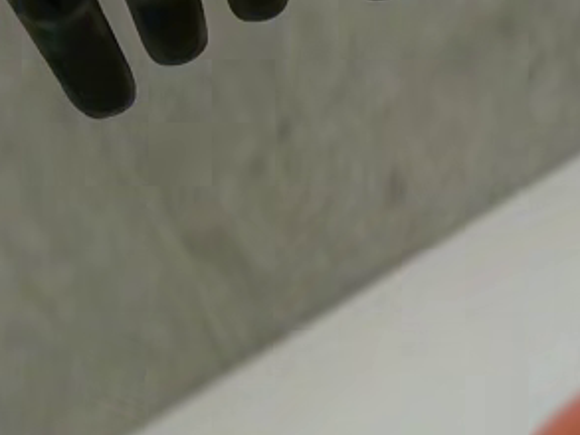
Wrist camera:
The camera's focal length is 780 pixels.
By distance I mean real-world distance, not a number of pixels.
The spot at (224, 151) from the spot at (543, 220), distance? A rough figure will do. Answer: 11 inches
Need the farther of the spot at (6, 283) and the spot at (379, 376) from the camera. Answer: the spot at (6, 283)
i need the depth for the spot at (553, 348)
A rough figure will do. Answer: 18 inches
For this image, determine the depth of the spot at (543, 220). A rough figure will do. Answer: 27 inches
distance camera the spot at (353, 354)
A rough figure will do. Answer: 24 inches
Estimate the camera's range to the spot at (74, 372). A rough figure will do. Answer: 26 inches
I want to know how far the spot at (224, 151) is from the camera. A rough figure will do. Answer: 27 inches
